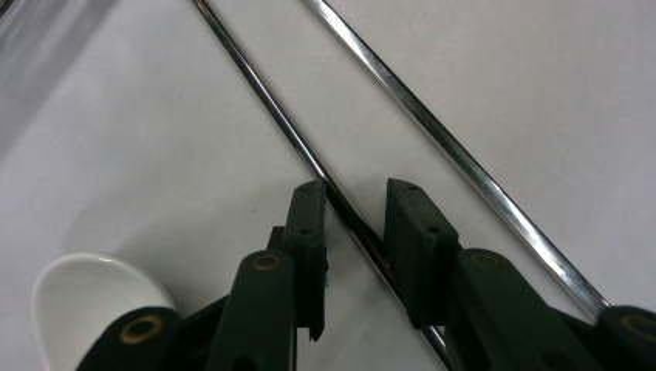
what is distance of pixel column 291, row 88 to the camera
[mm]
110

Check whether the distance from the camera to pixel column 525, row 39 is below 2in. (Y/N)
N.

